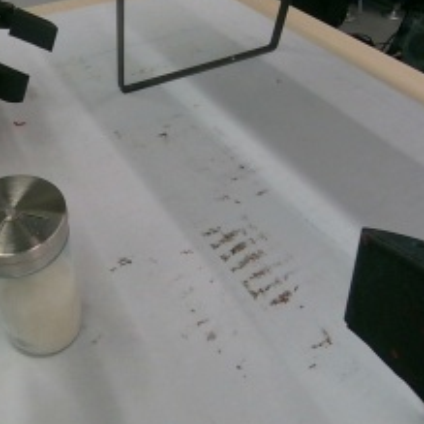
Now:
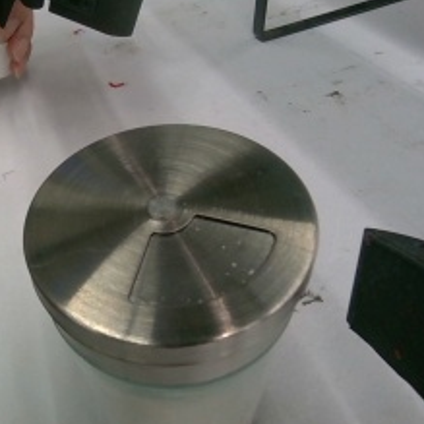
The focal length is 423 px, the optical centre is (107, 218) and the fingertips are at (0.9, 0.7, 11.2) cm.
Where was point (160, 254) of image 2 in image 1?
[11, 228]
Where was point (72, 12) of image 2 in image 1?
out of view
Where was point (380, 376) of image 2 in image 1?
[153, 300]
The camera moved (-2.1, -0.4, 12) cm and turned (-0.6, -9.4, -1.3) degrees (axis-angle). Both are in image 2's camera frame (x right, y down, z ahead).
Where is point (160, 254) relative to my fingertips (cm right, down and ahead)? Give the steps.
Same point in image 1: (11, 228)
Lens distortion: small
Corrected for the turn = (11, 228) rotated by (0.6, 9.4, 1.3) degrees = (82, 222)
Parallax in x = 82 - 160 = -78 px
Pixels from centre = 82 - 107 = -25 px
Depth = (focal length * move right - pixels from centre * move ahead) / parallax = (423 * (-2.1) - (-25) * 12) / (-78) = (-888.3 - (-300)) / (-78) = -588.3 / (-78) = 7.5 cm
Right of the camera = (x - centre x) * depth / focal length = (160 - 107) * 7.5 / 423 = 0.9 cm
Down from the camera = (y - centre y) * depth / focal length = (254 - 218) * 7.5 / 423 = 0.6 cm
From the fingertips = (right, down, depth) - fingertips = (0.9, 0.6, 7.5) - (0.9, 0.7, 11.2) = (0.0, -0.1, -3.7) cm
Between the fingers? maybe
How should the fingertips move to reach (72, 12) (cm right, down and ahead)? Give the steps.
Same point in image 1: out of view, so can't triangulate
Estimated depth ≈ 19.2 cm
Right of the camera = (x - centre x) * depth / focal length = (72 - 107) * 19.2 / 423 = -1.6 cm
Down from the camera = (y - centre y) * depth / focal length = (12 - 218) * 19.2 / 423 = -9.4 cm
From the fingertips = (right, down, depth) - fingertips = (-1.6, -9.4, 19.2) - (0.9, 0.7, 11.2) = (-2.5, -10.1, 8.0) cm
Between the fingers? no
